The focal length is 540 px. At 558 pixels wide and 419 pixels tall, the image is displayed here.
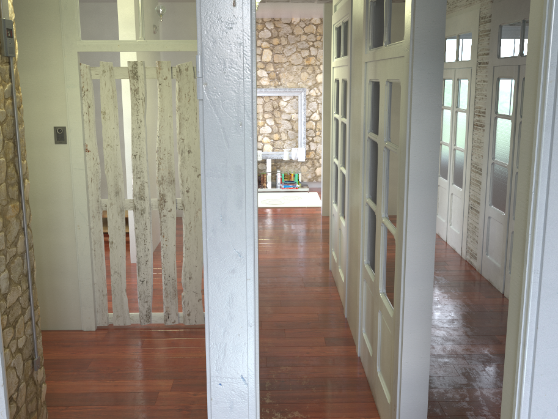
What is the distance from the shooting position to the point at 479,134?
217 inches

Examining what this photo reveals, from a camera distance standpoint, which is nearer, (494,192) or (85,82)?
(85,82)

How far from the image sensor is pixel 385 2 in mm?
2915

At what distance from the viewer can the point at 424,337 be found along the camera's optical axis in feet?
8.84

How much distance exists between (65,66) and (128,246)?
301cm

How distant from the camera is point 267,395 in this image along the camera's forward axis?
3.53 metres

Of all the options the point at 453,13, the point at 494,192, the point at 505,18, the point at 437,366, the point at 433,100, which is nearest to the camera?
the point at 433,100

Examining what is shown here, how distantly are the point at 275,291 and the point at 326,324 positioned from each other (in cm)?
81

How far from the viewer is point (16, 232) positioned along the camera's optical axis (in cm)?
282

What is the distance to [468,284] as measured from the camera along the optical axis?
5.34 m

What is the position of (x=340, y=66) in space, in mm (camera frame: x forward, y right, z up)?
(4722, 547, 1261)

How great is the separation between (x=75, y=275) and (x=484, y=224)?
3.87 metres

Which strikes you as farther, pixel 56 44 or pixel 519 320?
pixel 56 44

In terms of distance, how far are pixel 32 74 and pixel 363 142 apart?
2474 millimetres

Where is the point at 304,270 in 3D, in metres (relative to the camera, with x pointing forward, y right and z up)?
(5.72, 0.27, -0.63)

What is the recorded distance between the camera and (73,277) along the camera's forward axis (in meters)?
4.31

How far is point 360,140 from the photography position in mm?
3786

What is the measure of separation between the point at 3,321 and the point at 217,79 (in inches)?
82.3

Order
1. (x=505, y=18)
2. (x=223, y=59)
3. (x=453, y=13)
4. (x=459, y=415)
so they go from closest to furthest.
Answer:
(x=223, y=59)
(x=459, y=415)
(x=505, y=18)
(x=453, y=13)

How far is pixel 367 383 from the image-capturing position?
3.67 metres

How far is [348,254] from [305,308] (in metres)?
0.68

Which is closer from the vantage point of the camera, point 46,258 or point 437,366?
point 437,366

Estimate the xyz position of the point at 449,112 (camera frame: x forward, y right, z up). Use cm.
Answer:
(642, 204, 115)
